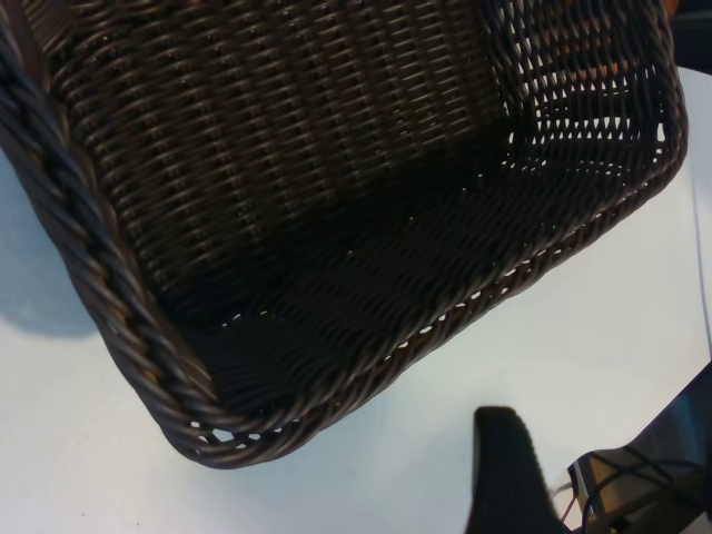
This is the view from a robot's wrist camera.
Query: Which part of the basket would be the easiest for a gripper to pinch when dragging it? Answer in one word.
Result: Rim
Query: I want to know how far pixel (91, 268) is from the camera. Report lengths in metres.
Result: 0.159
Query: What is the direct line distance between the basket near (335, 223) and pixel (670, 325)? Report lengths in metres.
Result: 0.351
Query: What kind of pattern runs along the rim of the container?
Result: A twisted, rope-like braid
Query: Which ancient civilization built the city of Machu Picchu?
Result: The Inca
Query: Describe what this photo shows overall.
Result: A dark brown wicker basket with a thick braided rim sits on a pale, whitish surface, and no items can be seen in the part of it that's in view. Dark parts that look like a gripper, along with some thin cables, poke in at the lower right.
